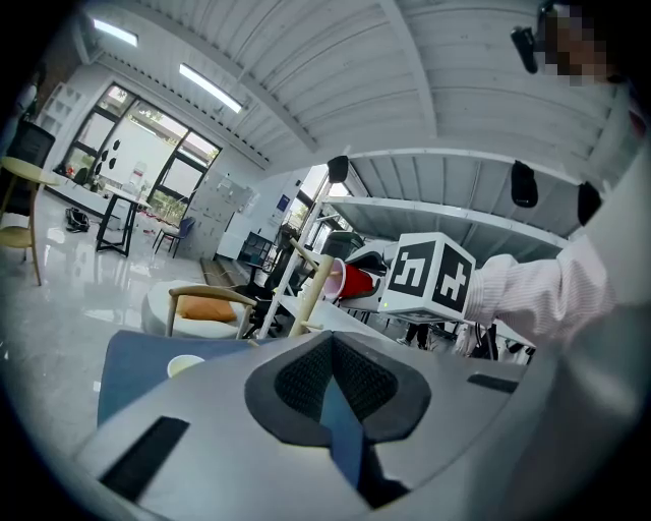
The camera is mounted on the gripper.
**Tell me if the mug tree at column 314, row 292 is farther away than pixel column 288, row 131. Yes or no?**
no

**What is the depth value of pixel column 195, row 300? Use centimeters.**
Roughly 92.4 cm from the viewpoint.

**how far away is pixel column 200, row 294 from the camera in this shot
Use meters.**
Pixel column 200, row 294 sits about 0.521 m away.

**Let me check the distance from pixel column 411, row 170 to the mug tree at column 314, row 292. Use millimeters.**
I'd say 1170 mm.

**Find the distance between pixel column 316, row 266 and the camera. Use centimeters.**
25.6 cm from the camera.

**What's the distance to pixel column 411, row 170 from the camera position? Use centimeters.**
95.3 cm, roughly.

